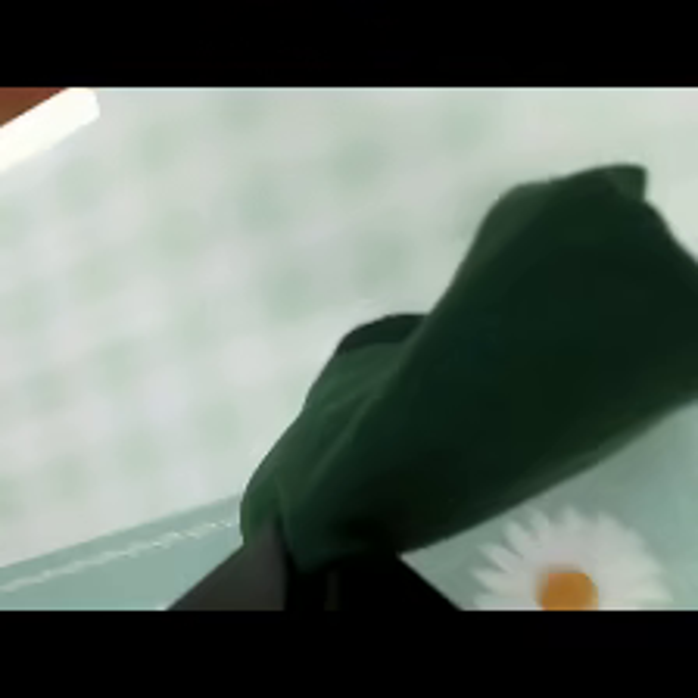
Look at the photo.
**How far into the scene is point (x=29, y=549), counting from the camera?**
about 26.3 in

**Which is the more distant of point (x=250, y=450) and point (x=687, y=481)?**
point (x=250, y=450)

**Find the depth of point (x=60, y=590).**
about 25.9 in

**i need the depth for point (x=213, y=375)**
about 23.1 in

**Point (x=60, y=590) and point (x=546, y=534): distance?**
about 17.0 in

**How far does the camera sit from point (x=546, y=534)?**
about 19.5 in

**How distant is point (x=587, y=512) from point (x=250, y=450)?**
about 10.0 in

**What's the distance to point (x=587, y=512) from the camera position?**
about 19.1 in

